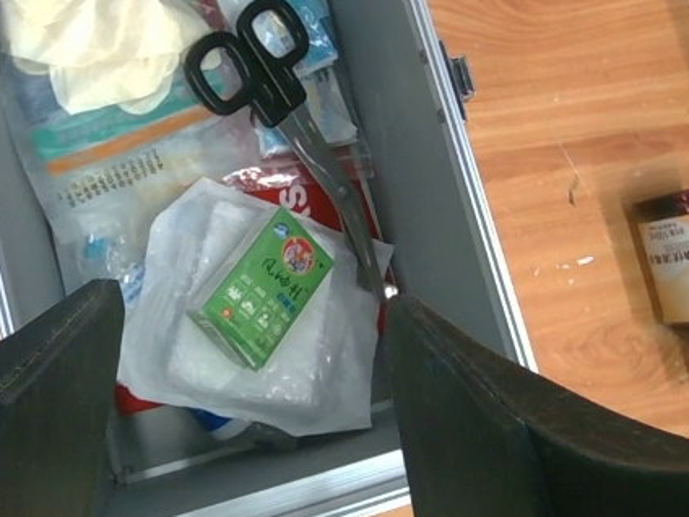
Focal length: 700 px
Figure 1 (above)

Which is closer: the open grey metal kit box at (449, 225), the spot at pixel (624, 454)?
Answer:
spot at pixel (624, 454)
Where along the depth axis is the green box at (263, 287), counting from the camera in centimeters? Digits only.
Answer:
26.9
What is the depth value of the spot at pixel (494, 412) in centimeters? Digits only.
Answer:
8.8
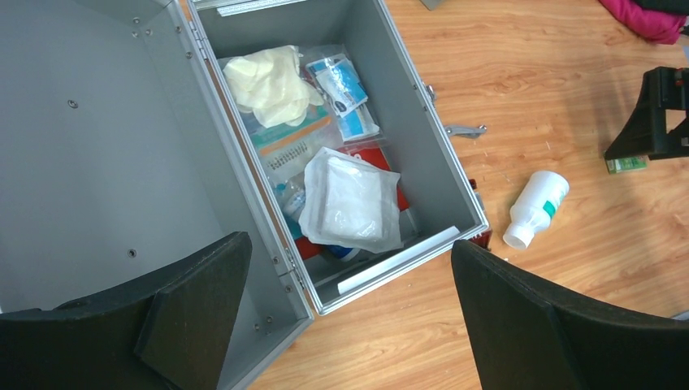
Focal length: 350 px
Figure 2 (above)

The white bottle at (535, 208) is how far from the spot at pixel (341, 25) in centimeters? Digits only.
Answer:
29.8
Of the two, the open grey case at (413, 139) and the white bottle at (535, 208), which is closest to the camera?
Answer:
open grey case
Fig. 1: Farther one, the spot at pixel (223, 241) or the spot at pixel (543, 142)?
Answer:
spot at pixel (543, 142)
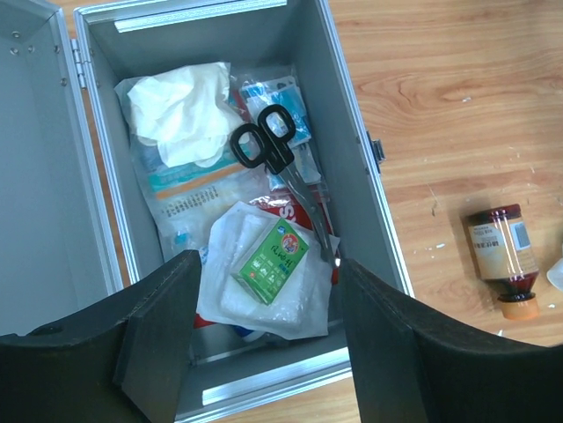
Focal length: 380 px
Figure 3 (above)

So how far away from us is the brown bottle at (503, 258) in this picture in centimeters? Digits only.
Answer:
32.8
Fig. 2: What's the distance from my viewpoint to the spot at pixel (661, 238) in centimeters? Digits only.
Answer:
50.9
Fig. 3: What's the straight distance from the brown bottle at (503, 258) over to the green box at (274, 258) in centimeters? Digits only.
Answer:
20.2
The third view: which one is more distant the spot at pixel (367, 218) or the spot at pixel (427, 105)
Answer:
spot at pixel (427, 105)
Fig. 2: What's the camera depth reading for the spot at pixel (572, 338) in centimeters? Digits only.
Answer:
6.8
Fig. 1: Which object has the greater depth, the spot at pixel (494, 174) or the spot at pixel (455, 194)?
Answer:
spot at pixel (494, 174)
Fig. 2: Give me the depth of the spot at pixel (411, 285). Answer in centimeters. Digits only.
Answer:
39.0
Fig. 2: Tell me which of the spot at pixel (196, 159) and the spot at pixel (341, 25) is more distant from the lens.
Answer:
spot at pixel (341, 25)
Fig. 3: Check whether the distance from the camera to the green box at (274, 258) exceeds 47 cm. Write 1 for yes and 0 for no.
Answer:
0
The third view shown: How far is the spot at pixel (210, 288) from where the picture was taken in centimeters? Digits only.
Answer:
27.4
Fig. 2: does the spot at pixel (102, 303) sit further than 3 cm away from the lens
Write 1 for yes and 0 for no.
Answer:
1
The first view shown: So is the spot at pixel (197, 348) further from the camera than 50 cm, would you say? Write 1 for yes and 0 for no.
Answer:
0
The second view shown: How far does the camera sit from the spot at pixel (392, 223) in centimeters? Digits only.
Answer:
35.7
